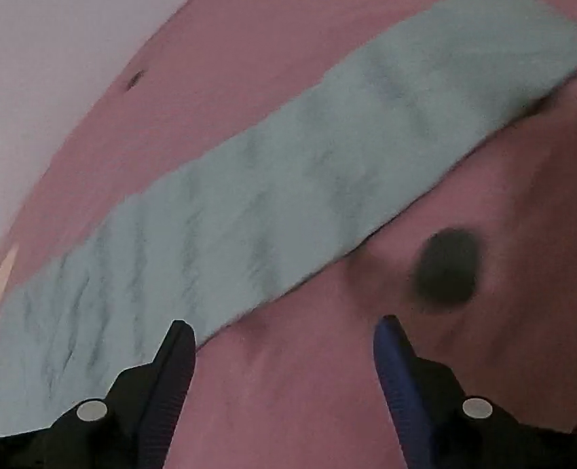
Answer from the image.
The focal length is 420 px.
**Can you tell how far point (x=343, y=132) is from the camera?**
Approximately 25.4 centimetres.

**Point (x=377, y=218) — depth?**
Approximately 20.9 centimetres.

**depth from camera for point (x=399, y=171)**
Approximately 21.6 centimetres.

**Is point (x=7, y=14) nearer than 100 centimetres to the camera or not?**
Yes.

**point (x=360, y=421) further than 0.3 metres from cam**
No.

